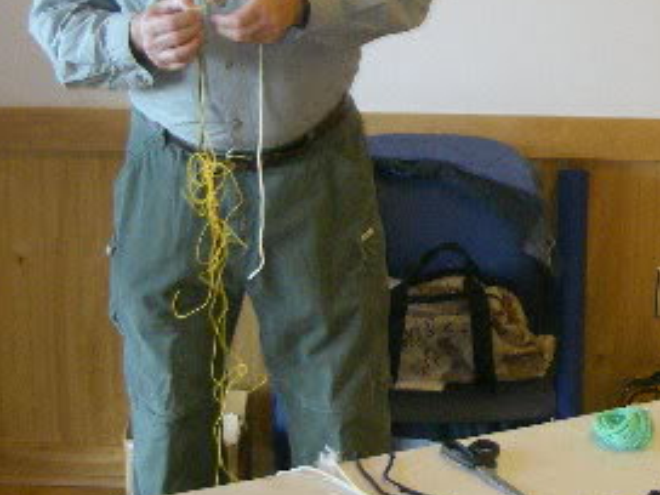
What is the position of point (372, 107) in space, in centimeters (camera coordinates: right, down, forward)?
(9, -29, 332)

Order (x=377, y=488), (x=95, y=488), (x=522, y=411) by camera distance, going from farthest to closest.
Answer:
(x=95, y=488)
(x=522, y=411)
(x=377, y=488)

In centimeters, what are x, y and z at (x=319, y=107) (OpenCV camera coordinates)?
(-2, -21, 240)

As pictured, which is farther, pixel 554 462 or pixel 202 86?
pixel 202 86

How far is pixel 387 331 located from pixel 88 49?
2.21ft

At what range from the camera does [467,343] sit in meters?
2.89

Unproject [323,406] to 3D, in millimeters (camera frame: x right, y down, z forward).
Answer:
(-9, 243, 2513)

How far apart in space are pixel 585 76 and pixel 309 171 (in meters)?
1.07

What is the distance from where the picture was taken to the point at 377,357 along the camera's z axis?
8.30 feet

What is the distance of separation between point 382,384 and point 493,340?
41cm

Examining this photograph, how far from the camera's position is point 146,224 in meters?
2.45

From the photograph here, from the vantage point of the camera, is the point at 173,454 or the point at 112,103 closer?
the point at 173,454

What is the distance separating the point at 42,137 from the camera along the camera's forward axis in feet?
10.9

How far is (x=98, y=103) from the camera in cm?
331

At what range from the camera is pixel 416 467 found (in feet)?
5.84

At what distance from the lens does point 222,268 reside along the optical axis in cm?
244

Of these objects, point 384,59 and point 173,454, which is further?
point 384,59

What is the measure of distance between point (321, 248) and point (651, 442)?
2.39ft

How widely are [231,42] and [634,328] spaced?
57.1 inches

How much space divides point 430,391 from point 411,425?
0.22 feet

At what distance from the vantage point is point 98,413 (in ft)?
11.5

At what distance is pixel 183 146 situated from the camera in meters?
2.41

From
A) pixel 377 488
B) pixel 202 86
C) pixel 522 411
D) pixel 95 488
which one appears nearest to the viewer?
pixel 377 488
